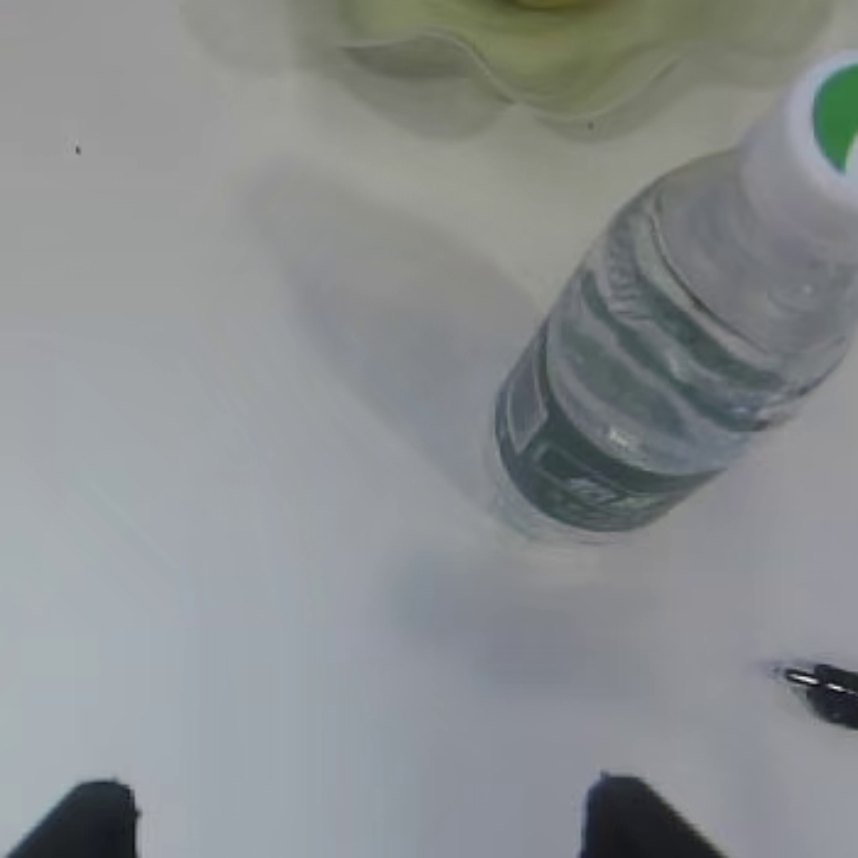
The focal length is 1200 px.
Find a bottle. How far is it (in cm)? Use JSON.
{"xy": [719, 295], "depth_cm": 22.9}
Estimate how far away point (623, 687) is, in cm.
34.7
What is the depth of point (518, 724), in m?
0.341
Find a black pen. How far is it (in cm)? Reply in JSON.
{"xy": [851, 699], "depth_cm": 35.0}
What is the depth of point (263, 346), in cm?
36.1
